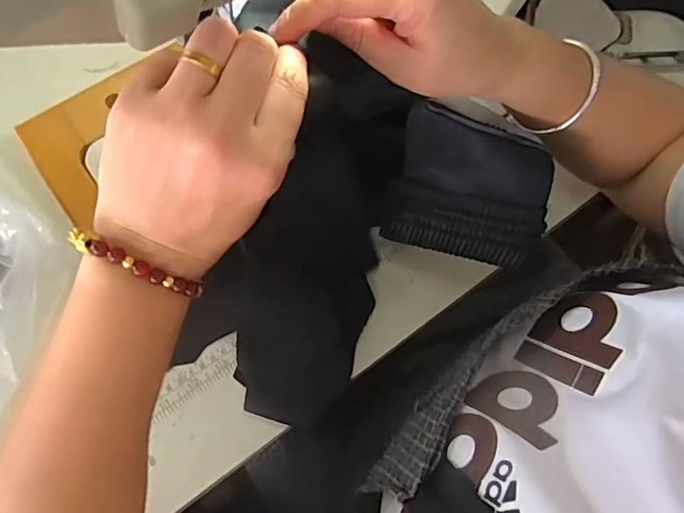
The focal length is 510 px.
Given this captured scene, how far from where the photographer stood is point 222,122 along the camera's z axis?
0.21m

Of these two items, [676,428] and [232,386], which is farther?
[232,386]

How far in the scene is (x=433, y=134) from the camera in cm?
35.5

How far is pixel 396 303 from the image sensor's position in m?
0.43

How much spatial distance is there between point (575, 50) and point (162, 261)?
29.7cm

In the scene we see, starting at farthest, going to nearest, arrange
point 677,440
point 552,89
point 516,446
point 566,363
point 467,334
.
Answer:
point 467,334
point 552,89
point 566,363
point 516,446
point 677,440

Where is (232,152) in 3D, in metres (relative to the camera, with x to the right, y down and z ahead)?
(-0.046, -0.043, 0.214)

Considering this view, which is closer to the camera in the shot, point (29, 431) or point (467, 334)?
point (29, 431)

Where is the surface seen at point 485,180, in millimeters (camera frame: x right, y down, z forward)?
(98, -52, 353)

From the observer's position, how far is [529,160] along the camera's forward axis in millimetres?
356

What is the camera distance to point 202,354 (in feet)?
1.34

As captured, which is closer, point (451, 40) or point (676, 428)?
point (676, 428)

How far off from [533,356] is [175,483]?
10.60 inches

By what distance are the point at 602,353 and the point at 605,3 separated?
42.2 cm

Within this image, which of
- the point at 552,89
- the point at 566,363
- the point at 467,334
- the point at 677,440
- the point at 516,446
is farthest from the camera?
the point at 467,334

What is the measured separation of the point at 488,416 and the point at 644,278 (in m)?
0.13

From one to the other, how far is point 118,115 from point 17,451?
155mm

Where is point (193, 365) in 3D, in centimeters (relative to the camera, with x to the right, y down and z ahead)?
(-11.8, 8.6, 40.5)

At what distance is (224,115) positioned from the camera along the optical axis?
0.690ft

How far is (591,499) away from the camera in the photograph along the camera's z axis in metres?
0.22

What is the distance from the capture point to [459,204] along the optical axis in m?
0.36

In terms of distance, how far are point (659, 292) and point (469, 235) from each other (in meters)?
0.12

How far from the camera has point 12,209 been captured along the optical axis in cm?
34.3
